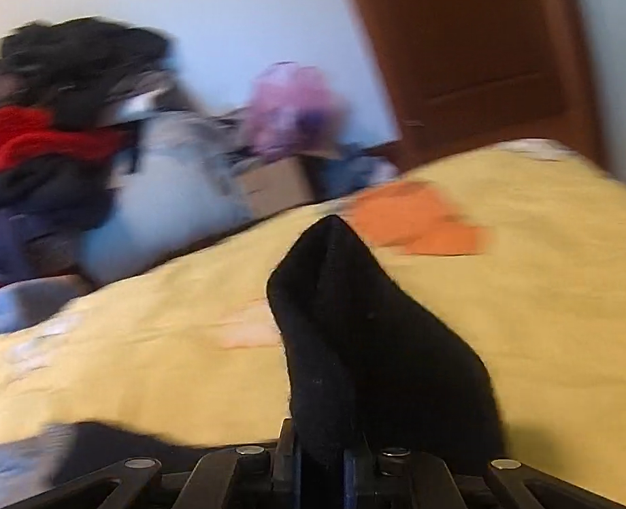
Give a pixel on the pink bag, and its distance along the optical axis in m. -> (290, 107), 1.79 m
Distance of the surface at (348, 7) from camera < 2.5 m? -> yep
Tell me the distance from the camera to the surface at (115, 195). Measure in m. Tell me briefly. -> Roughly 1.62 m.
